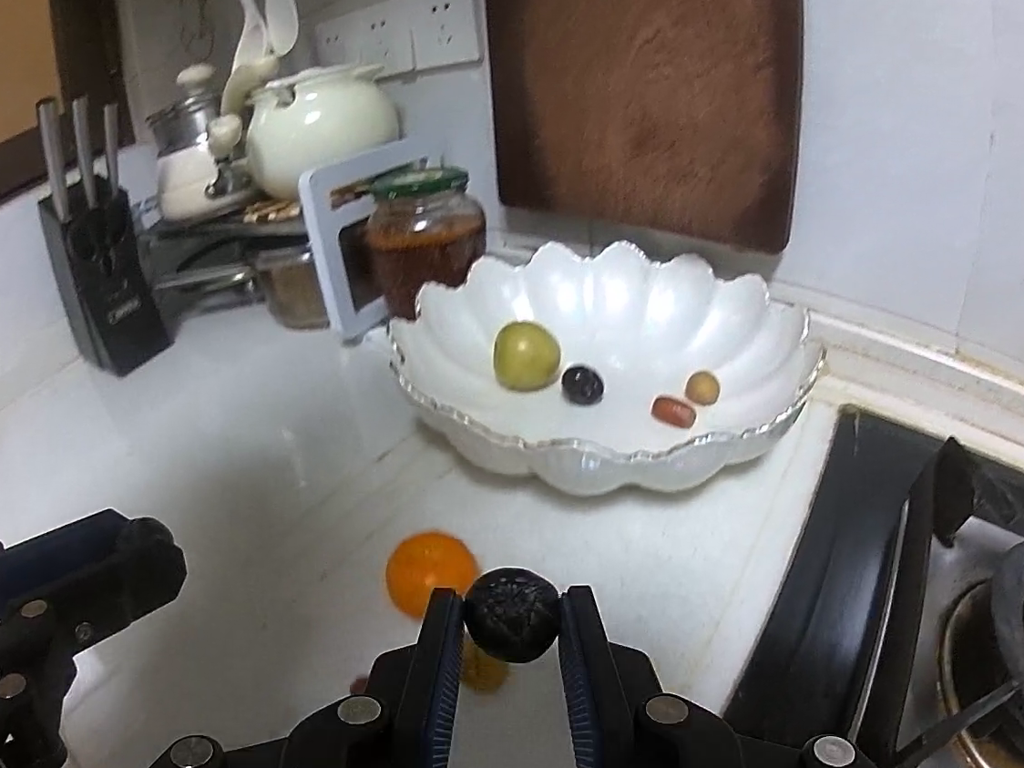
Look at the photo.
Looking at this image, is the green fruit seen at (525, 353) too wide for a gripper whose fingers open to 0.8 inches? (yes/no)
Answer:
yes
Please state how far the green fruit seen at (525, 353) has to travel left/right, up/down and forward/back, in directions relative to the camera, to get to the jar seen at (428, 230).
Answer:
3.0 inches left, 4.3 inches up, 1.8 inches forward
